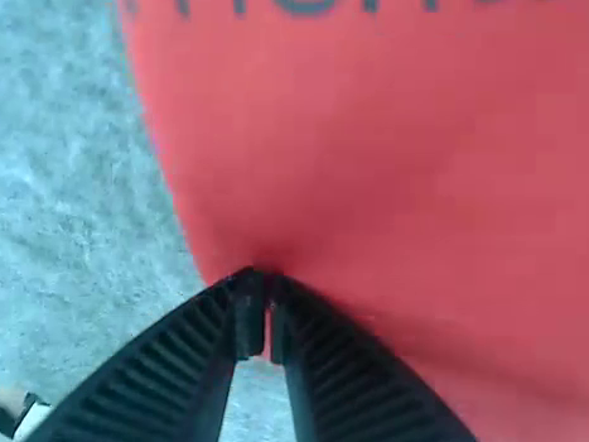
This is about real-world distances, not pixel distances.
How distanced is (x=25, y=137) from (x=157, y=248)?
0.155ft

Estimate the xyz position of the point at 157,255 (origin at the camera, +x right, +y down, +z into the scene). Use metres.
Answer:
(-0.042, 0.010, 0.174)

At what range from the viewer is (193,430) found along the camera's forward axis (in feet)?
0.29

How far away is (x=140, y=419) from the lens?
0.09 meters

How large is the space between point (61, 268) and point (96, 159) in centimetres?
5.0

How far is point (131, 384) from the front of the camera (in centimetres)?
9.6

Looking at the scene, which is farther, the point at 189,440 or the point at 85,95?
the point at 85,95

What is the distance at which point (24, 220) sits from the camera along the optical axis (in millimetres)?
177

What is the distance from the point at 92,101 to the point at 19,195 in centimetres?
4.6

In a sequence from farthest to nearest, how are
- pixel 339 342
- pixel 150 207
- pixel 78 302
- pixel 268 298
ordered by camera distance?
pixel 78 302 → pixel 150 207 → pixel 268 298 → pixel 339 342

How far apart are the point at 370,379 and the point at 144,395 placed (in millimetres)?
37

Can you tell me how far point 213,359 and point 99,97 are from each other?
0.250 feet

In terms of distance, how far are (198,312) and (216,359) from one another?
1.2cm

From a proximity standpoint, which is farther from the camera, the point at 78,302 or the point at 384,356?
the point at 78,302

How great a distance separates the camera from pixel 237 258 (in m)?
0.14

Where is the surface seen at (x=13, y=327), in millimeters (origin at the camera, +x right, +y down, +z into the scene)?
(-104, 39, 216)

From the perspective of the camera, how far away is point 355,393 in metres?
0.10

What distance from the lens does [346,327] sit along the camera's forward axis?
0.369 ft

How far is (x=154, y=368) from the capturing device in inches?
3.91

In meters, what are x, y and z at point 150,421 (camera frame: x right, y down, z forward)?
(-0.022, 0.031, 0.089)

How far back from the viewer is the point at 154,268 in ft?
0.58

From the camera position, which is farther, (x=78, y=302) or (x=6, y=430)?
(x=6, y=430)

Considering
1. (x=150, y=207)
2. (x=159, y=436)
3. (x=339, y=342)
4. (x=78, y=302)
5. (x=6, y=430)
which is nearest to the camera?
(x=159, y=436)
